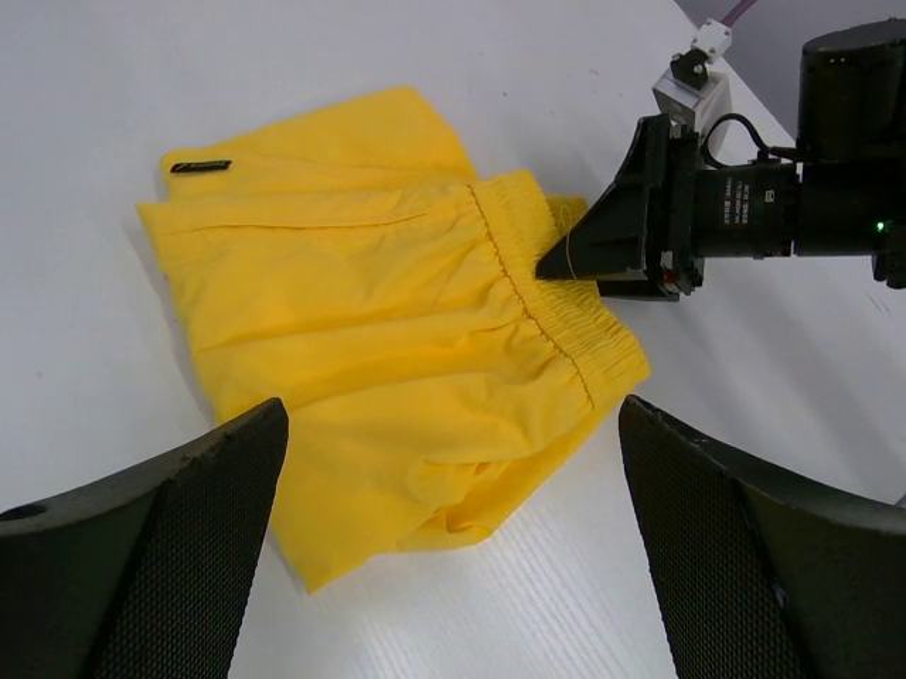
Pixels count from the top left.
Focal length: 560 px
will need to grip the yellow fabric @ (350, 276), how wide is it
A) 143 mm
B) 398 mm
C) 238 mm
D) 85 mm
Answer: C
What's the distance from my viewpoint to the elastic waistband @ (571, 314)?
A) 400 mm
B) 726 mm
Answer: A
